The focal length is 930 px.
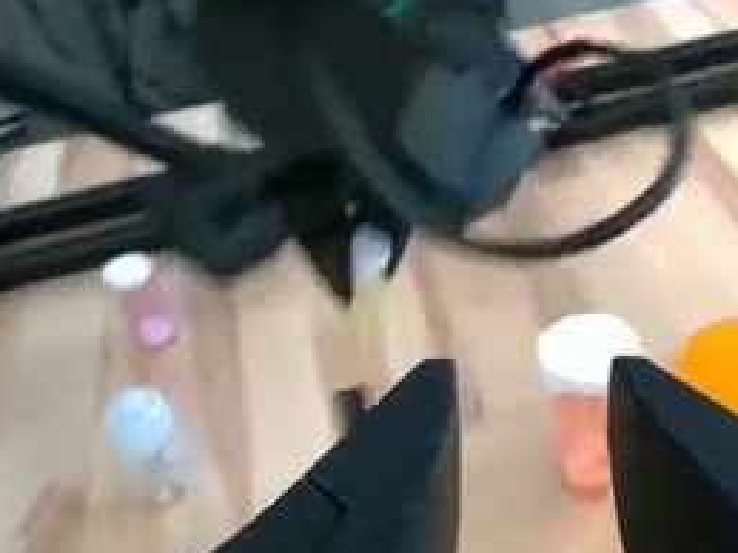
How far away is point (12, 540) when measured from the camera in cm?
51.8

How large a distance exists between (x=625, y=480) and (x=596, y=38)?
737 mm

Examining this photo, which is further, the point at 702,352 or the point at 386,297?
the point at 386,297

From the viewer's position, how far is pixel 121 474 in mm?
535

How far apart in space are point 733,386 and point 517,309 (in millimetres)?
329

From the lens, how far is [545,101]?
67.8 centimetres

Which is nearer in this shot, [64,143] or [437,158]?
[437,158]

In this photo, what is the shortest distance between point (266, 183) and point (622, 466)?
0.277 meters

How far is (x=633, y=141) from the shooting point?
2.191 feet

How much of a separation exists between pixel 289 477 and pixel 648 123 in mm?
376

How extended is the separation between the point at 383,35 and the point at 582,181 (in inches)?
16.22

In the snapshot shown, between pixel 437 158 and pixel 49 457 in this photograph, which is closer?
pixel 437 158

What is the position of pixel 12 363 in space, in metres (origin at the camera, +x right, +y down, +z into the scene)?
(-0.226, 0.055, 0.623)

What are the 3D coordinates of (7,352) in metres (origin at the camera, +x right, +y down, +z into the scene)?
(-0.233, 0.049, 0.631)

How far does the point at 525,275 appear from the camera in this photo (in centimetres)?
58.9

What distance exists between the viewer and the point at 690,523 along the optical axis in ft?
0.258

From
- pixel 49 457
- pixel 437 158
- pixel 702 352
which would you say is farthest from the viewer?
pixel 49 457

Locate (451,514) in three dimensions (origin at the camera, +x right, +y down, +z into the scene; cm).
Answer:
(0.8, 2.2, 8.7)

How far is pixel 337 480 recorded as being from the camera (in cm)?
7.4

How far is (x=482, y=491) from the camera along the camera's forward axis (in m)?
0.306

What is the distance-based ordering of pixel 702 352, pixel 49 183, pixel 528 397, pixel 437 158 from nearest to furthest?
pixel 702 352
pixel 437 158
pixel 528 397
pixel 49 183

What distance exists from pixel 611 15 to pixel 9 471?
0.599m

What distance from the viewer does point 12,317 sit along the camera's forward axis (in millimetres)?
658
